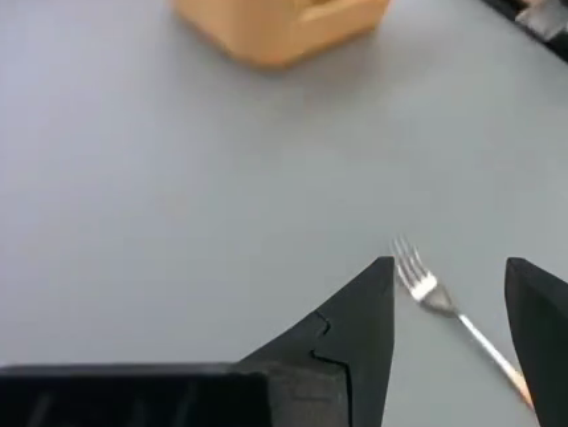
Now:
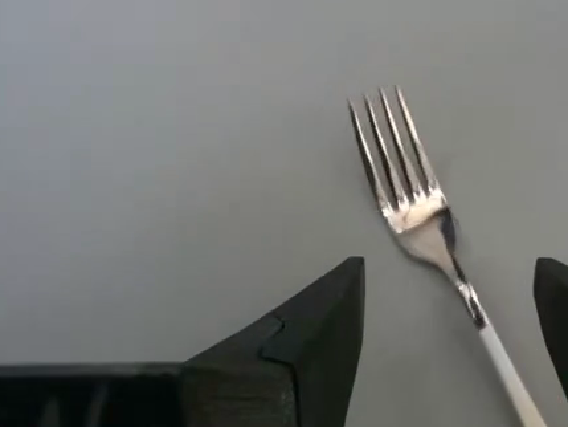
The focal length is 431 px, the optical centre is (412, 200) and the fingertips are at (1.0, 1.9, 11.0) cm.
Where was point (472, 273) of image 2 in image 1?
[464, 310]
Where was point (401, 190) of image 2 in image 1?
[418, 280]
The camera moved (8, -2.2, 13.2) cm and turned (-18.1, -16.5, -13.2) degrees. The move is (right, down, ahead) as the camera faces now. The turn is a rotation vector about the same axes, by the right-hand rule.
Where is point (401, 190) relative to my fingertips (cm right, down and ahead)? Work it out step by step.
Match in image 1: (418, 280)
Lens distortion: small
With the camera's turn undone = (418, 280) rotated by (18.1, 16.5, 13.2) degrees = (542, 157)
Shift in x = 542 - 401 = 141 px
Pixels from centre = 542 - 412 = 130 px
Depth = (focal length * move right - pixels from centre * move ahead) / shift = (431 * 8 - 130 * 13.2) / 141 = (3448 - 1716) / 141 = 1732 / 141 = 12.3 cm
Right of the camera = (x - centre x) * depth / focal length = (401 - 412) * 12.3 / 431 = -0.3 cm
Down from the camera = (y - centre y) * depth / focal length = (190 - 200) * 12.3 / 431 = -0.3 cm
Offset = (right, down, depth) - fingertips = (-0.3, -0.3, 12.3) - (1.0, 1.9, 11.0) = (-1.3, -2.2, 1.3) cm
Is that point where the fingertips would close? no
